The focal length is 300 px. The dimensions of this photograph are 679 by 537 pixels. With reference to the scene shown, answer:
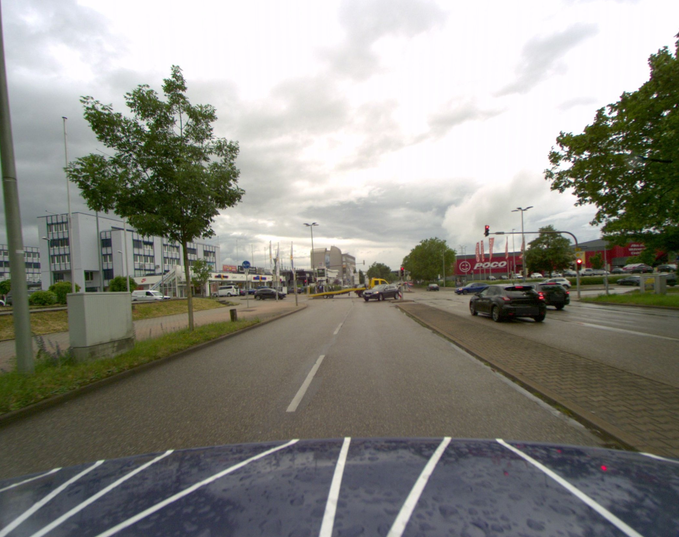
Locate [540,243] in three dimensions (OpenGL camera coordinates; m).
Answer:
(31.15, 3.82, -45.27)

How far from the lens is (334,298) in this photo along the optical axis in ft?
124

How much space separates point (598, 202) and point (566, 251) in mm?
37128

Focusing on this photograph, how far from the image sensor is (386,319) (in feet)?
45.5

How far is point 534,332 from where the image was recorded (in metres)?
9.51

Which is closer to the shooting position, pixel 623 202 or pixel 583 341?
pixel 583 341

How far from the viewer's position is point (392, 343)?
27.5ft

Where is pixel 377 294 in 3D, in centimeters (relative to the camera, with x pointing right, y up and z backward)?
(378, -257, -2873)

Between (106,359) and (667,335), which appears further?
(667,335)

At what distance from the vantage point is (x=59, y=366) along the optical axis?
5.46 metres

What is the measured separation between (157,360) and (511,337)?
9323 mm

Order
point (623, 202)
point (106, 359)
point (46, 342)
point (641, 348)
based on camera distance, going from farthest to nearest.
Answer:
point (623, 202), point (46, 342), point (641, 348), point (106, 359)

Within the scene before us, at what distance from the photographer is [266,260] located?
7828cm

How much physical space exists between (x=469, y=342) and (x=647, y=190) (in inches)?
470

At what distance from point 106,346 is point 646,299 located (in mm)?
24279

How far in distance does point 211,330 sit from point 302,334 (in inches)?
116

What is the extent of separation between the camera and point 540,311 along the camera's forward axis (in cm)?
975

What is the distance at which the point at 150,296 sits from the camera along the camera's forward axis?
34.5 meters

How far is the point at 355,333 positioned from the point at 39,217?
7752 centimetres

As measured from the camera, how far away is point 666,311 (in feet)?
44.2

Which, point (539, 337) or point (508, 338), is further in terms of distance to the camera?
point (539, 337)

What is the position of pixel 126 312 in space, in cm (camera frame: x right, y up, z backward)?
(-463, -98, -653)

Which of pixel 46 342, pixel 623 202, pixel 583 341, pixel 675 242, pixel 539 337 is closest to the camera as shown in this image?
pixel 583 341
